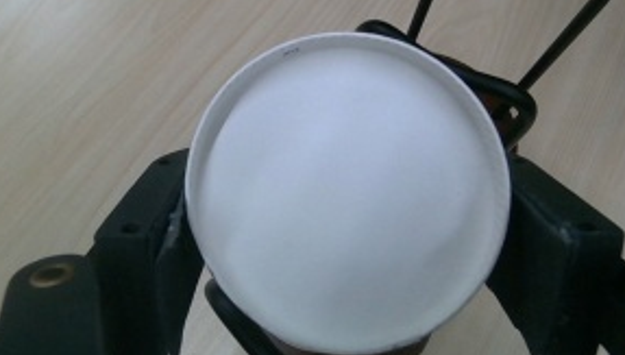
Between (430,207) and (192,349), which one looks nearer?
(430,207)

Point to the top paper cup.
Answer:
[351, 201]

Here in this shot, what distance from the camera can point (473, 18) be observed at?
31.7 centimetres

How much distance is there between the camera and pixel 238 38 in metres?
0.306

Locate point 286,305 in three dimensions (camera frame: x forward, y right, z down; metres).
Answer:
(0.079, -0.004, 0.021)

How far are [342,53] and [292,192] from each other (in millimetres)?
27

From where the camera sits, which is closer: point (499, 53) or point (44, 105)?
point (44, 105)

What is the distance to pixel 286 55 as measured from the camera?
0.085m

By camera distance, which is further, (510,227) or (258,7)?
(258,7)

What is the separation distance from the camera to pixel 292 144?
8.2 cm

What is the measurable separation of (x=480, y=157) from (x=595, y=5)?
154 millimetres

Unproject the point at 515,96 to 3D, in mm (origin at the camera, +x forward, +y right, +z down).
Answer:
(152, 64, -26)

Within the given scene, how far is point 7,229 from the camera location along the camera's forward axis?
0.846ft

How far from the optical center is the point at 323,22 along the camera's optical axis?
1.023 ft

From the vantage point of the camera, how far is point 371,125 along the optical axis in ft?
0.271

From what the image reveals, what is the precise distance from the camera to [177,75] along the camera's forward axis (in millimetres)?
294

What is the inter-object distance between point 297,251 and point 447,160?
0.098 feet
